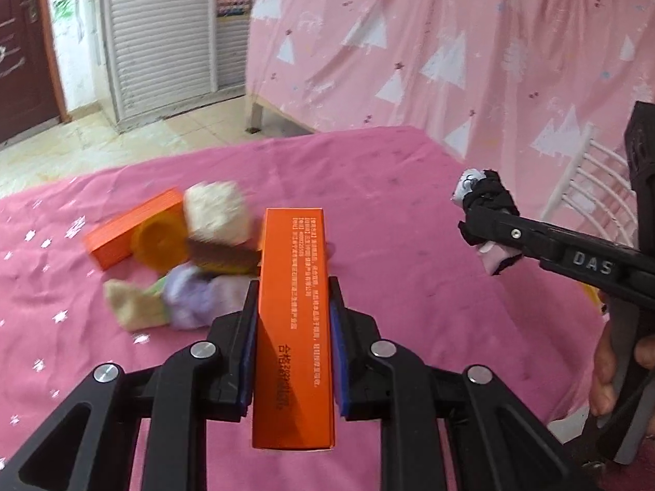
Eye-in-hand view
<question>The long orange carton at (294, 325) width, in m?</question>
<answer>0.022 m.</answer>
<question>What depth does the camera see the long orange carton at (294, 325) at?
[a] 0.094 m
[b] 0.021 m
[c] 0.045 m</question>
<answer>[a] 0.094 m</answer>
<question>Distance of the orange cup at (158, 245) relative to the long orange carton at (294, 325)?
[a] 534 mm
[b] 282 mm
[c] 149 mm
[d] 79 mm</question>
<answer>[c] 149 mm</answer>
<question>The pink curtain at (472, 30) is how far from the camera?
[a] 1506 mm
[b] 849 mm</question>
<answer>[b] 849 mm</answer>
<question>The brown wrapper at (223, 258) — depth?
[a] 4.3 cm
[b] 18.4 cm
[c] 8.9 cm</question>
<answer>[b] 18.4 cm</answer>
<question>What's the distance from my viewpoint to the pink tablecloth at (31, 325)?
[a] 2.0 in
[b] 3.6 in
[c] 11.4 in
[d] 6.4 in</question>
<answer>[d] 6.4 in</answer>
